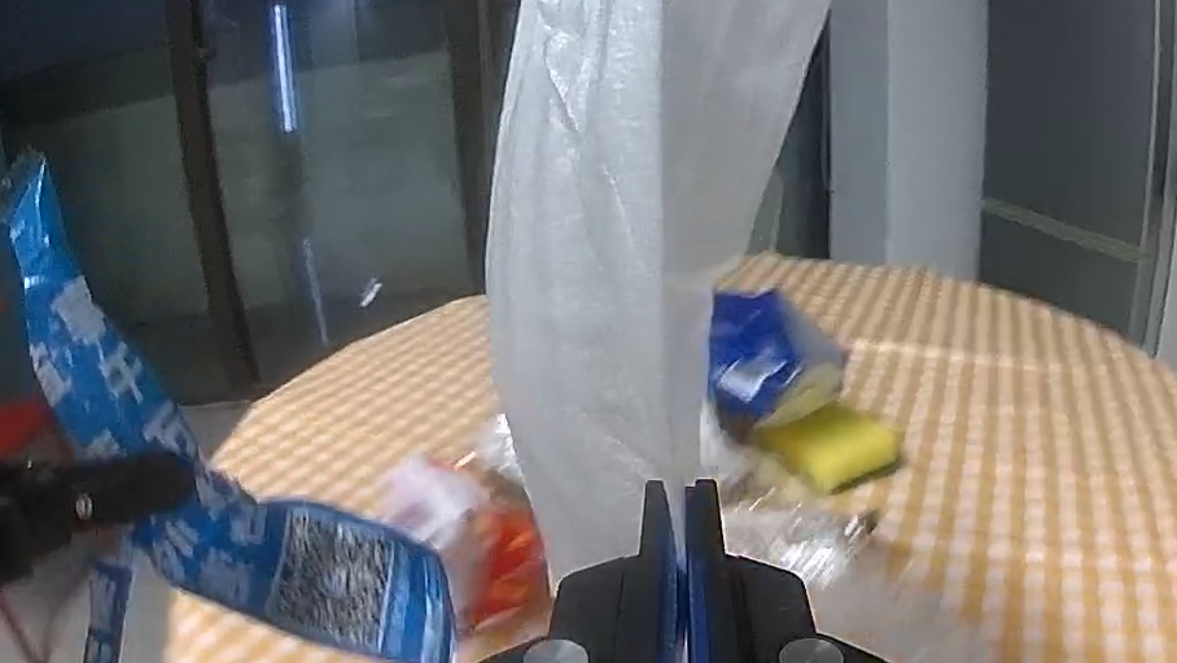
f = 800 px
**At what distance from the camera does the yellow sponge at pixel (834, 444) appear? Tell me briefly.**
The range from the camera to the yellow sponge at pixel (834, 444) is 460mm.

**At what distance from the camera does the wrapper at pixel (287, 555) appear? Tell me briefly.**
The range from the camera to the wrapper at pixel (287, 555) is 252mm.

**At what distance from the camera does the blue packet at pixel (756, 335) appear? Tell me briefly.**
The range from the camera to the blue packet at pixel (756, 335) is 458mm.

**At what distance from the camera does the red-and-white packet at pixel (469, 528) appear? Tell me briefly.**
The range from the camera to the red-and-white packet at pixel (469, 528) is 328mm.

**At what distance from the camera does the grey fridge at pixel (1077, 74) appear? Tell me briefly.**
The range from the camera to the grey fridge at pixel (1077, 74) is 1312mm.

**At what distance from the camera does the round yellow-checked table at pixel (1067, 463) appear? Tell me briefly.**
The range from the camera to the round yellow-checked table at pixel (1067, 463) is 459mm.

